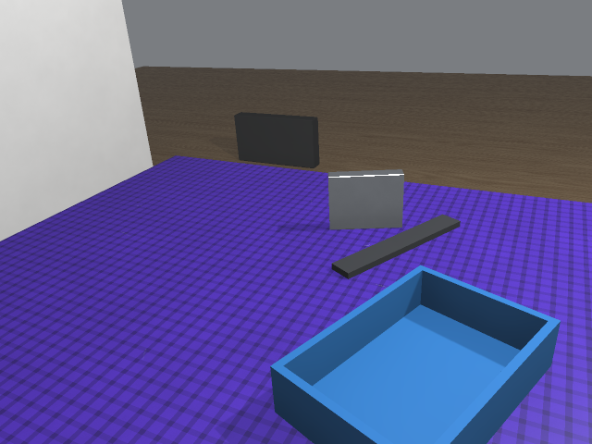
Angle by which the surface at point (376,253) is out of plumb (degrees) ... 89
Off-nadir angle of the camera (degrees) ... 64
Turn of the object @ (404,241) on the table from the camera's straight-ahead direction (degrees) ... 55
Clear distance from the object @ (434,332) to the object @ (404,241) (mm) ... 78
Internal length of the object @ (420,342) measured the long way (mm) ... 172
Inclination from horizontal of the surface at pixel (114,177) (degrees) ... 90
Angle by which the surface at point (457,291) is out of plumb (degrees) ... 0
